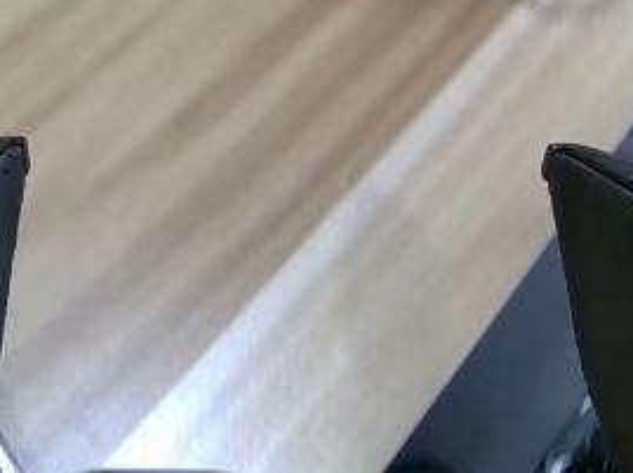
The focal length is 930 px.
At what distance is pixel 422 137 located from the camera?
0.934 ft

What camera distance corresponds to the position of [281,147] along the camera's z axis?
0.903ft

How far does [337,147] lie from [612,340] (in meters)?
0.177

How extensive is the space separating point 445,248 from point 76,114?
114 mm

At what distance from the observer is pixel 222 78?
28.4 cm

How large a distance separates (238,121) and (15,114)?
0.219ft

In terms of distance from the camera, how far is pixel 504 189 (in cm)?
28.0

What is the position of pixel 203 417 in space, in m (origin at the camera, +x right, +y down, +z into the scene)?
(-0.028, 0.044, 0.234)

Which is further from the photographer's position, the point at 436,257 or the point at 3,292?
the point at 436,257

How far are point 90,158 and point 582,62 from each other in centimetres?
16.3

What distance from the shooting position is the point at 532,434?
0.838 m

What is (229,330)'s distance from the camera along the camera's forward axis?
24.6 centimetres

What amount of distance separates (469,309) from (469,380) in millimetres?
606

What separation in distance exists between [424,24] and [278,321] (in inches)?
4.67

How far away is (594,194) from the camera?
112 mm

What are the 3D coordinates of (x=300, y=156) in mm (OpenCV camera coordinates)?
(-5, -24, 275)

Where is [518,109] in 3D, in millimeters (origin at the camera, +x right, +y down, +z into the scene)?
(63, -41, 296)

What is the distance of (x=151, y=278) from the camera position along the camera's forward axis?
0.249 meters

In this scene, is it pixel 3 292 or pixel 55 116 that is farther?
pixel 55 116

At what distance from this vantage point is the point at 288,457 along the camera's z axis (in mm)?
232
